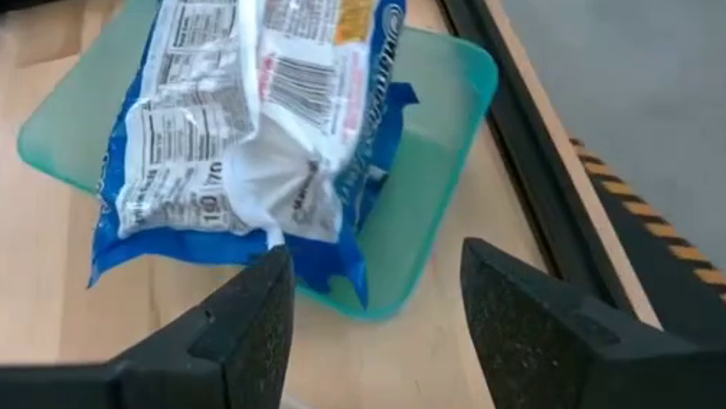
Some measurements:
- what is distance of the spot at pixel <323, 337> to the camera
Roughly is fine.
- 220 mm, roughly.
- Would you say the green bin seen at <448, 118> is behind the blue noodle packet seen at <254, 102>, depth-wise, from the camera's view? Reply YES or NO.
- YES
- Which is farther out, the spot at pixel <324, 203> or the spot at pixel <644, 120>?
- Probably the spot at pixel <644, 120>.
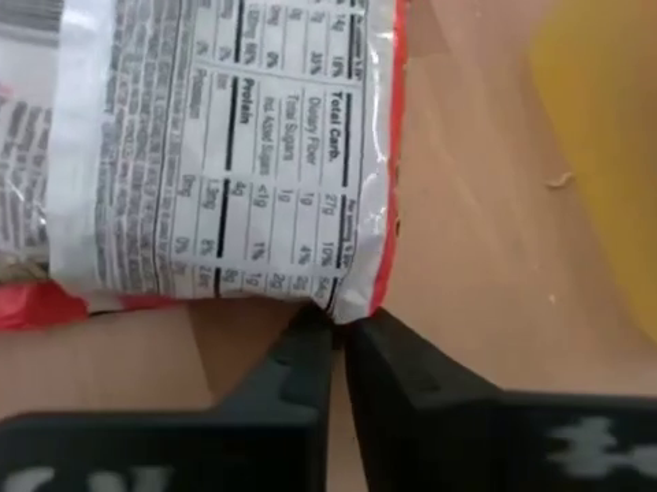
- what is distance of the spot at pixel <630, 28> to the camera
Roughly is fine.
- 115 mm, roughly.
- Would you say the orange packet seen at <137, 151> is behind the spot at pixel <420, 328>, depth-wise, from the camera's view? Reply YES or NO.
- NO
- Which is farther out, the spot at pixel <40, 217> or the spot at pixel <414, 171>?
- Probably the spot at pixel <414, 171>.
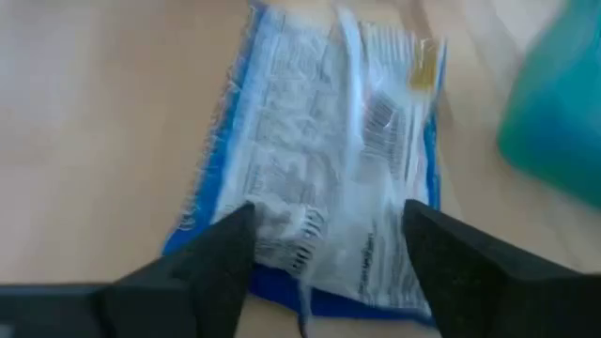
- what is distance of the spot at pixel <129, 85> to the camera
Roughly is fine.
- 168 mm, roughly.
- Would you say the blue plastic packet seen at <328, 161> is behind the spot at pixel <40, 97>, depth-wise, from the camera's view? Reply YES or NO.
- NO
- Which is farther out, the spot at pixel <470, 287> or the spot at pixel <459, 72>?
- Probably the spot at pixel <459, 72>.
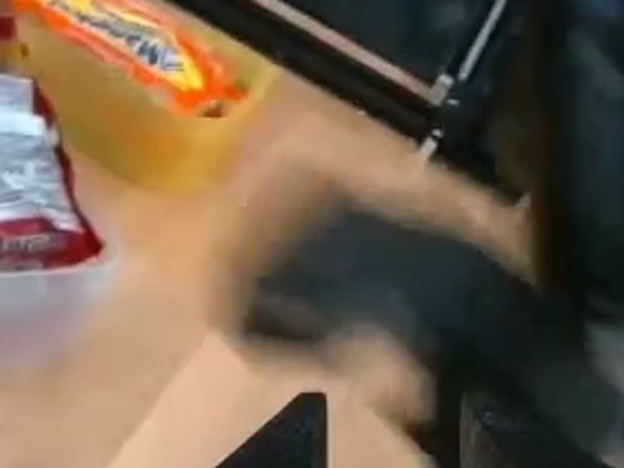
- what is distance of the spot at pixel <147, 52> to the camera
Roughly is fine.
- 445 mm, roughly.
- Would you say the spot at pixel <283, 143> is behind the spot at pixel <89, 320>, depth-wise, from the camera's view? Reply YES or NO.
- YES
- Which is farther out, the spot at pixel <141, 103> or the spot at pixel <616, 116>?
- Probably the spot at pixel <141, 103>.
